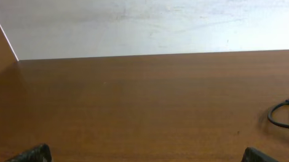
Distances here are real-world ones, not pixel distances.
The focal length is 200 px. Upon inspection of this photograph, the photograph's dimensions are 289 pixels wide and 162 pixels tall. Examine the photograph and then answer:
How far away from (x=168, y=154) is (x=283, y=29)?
1.647ft

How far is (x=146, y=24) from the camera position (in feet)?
1.96

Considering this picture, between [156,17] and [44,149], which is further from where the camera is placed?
[156,17]

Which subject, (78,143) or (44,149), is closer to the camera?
(44,149)

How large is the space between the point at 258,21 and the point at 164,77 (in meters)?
0.31

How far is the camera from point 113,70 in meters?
0.57

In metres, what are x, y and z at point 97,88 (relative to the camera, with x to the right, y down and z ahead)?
(-0.116, 0.019, 0.498)

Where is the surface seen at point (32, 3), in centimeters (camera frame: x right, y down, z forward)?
(-33.6, -23.4, 61.2)

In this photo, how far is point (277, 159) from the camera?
27.0 cm

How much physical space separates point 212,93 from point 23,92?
46.8 centimetres

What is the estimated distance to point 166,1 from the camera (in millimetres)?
555

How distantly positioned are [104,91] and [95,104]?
0.165 feet

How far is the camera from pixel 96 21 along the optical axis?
614mm

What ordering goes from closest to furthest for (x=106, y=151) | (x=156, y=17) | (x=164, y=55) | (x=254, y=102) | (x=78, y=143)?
1. (x=106, y=151)
2. (x=78, y=143)
3. (x=254, y=102)
4. (x=156, y=17)
5. (x=164, y=55)

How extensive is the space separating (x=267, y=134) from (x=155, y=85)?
25.1 cm

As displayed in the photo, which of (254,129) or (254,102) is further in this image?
(254,102)

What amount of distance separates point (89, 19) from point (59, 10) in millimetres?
92

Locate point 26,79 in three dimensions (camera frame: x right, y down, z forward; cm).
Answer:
(-34.4, -0.4, 58.8)

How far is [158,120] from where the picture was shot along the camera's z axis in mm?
372

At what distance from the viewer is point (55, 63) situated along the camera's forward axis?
0.66 meters

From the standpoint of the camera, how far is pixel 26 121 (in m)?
0.41

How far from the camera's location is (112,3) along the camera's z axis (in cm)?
57.9

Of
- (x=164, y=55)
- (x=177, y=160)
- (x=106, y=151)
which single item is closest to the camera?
(x=177, y=160)
